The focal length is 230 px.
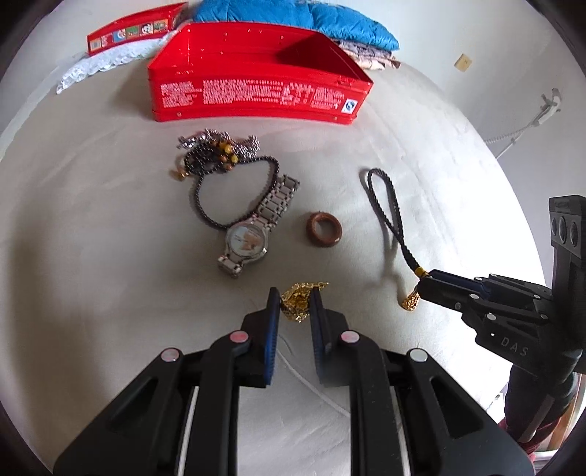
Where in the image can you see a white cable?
(530,124)

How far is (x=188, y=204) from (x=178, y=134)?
89 mm

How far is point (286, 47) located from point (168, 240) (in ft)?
1.319

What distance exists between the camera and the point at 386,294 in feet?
0.563

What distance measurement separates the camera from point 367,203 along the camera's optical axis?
0.206 meters

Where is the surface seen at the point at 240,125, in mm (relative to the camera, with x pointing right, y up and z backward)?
(-57, 122, -210)

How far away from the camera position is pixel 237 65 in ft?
0.516

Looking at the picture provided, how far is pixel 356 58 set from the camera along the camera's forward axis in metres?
0.357

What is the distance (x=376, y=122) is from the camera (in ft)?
0.921

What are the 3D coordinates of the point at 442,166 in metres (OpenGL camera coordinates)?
(0.236, 0.118, -0.288)

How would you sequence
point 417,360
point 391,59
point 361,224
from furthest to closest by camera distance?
1. point 391,59
2. point 361,224
3. point 417,360

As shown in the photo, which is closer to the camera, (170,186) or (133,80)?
(170,186)

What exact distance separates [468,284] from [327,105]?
23.2cm

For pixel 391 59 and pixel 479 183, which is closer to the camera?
pixel 479 183

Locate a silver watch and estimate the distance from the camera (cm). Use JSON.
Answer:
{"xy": [252, 234], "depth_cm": 16.0}

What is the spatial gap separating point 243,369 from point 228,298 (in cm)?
8.1

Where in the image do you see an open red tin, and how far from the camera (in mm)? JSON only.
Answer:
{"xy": [256, 73], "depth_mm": 170}

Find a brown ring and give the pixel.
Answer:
(323,229)

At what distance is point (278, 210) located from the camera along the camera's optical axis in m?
0.171

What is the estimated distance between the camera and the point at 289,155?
0.206 metres

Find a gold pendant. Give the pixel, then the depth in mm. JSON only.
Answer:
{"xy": [298, 300], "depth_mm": 125}

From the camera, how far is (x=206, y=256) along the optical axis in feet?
0.489
